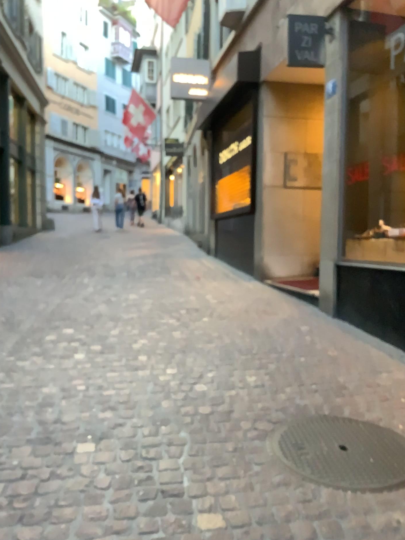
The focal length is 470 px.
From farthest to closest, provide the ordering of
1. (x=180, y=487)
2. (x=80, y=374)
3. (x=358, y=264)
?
(x=358, y=264) → (x=80, y=374) → (x=180, y=487)

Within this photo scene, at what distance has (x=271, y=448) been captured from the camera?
230cm

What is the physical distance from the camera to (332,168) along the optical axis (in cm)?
478

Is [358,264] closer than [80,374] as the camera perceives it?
No

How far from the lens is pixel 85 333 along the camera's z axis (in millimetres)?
4172

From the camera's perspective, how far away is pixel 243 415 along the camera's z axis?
2.65 metres

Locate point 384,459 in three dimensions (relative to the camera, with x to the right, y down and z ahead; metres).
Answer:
(0.85, 0.89, 2.22)

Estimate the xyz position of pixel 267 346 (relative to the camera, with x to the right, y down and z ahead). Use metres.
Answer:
(0.53, 0.63, 3.85)

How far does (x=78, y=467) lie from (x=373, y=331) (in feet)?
9.44

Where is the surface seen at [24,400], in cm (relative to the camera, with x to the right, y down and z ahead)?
(-106, 78, 281)

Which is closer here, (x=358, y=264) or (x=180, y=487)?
(x=180, y=487)

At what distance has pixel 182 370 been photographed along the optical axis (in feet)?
10.9

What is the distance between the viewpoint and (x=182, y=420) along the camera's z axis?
8.46ft

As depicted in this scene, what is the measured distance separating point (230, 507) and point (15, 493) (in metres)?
0.87

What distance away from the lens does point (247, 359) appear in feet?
11.6

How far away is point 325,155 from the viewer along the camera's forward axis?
4.87m

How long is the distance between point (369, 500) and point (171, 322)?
2.84 meters

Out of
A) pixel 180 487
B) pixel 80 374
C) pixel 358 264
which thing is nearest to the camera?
pixel 180 487

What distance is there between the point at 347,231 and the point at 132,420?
10.3 feet

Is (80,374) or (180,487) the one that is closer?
(180,487)

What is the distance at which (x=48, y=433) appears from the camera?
242 cm

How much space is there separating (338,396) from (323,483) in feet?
3.16

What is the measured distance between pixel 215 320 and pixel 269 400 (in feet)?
6.01
